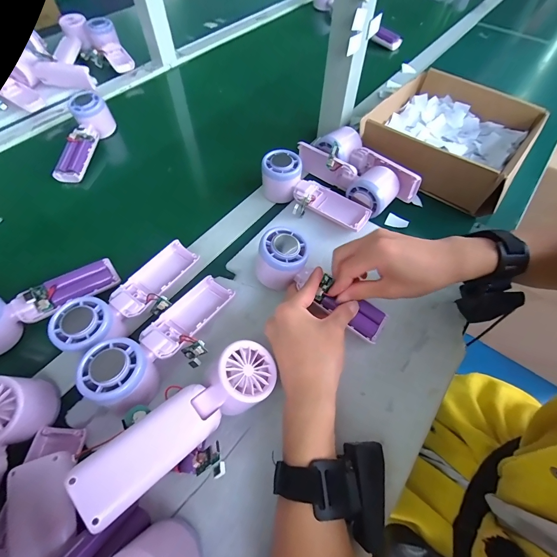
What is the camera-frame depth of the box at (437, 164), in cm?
49.8
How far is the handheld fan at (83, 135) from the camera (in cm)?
51.5
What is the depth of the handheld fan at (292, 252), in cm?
35.6
